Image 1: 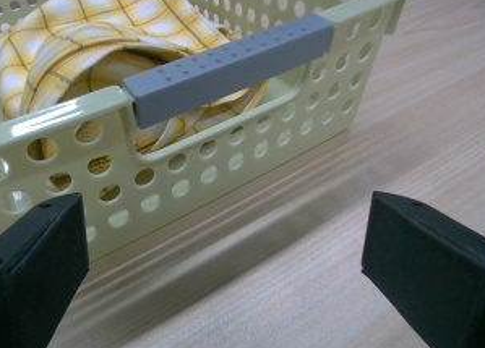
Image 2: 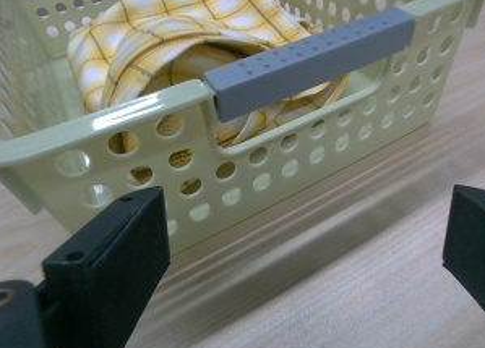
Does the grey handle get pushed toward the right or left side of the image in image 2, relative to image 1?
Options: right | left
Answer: right
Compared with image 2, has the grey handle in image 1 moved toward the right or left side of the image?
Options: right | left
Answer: left
